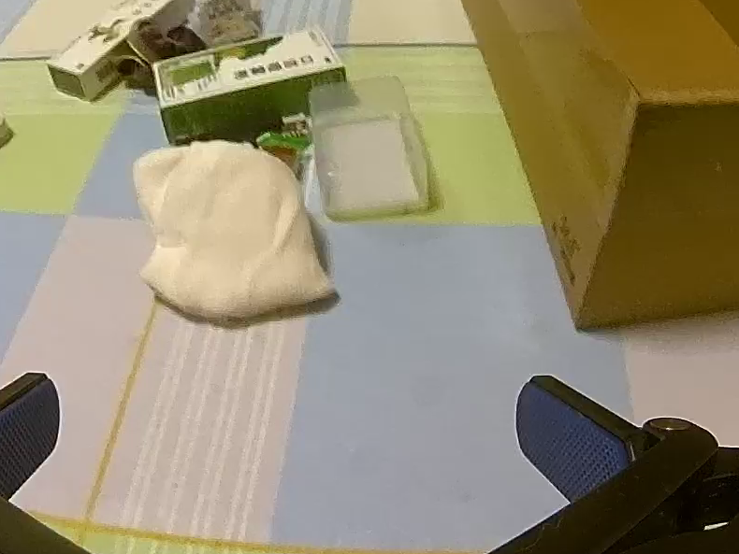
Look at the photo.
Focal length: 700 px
- Edge to edge, how wide is the white cloth located at 224,213 in cm?
- 7.3 centimetres
- Which of the white cloth located at 224,213 and the cardboard box located at 734,112 is at the greater distance from the camera?
- The white cloth
- Work out how far the white cloth located at 224,213 is from the cardboard box located at 734,112. Use cm.
- 22.1 centimetres
